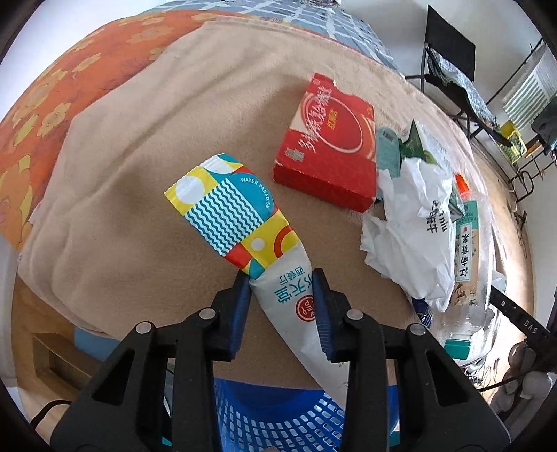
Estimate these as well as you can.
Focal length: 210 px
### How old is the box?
I can't tell its age from a photo.

### Looking at this photo, is the tan blanket seen at (139, 173) or the long colourful wrapper seen at (243, 229) farther from where the picture was taken?
The tan blanket.

### Of the red box seen at (327, 146) and the crumpled white bag seen at (414, 216), which one is farther from the camera?
The red box.

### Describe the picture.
A black gripper is at a long, colourful wrapper on a tan cloth surface, with a red box, a crumpled white bag and other clutter to the right.

### Camera distance of the spot at (267, 69)?
0.213 metres.

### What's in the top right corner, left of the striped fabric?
A black chair

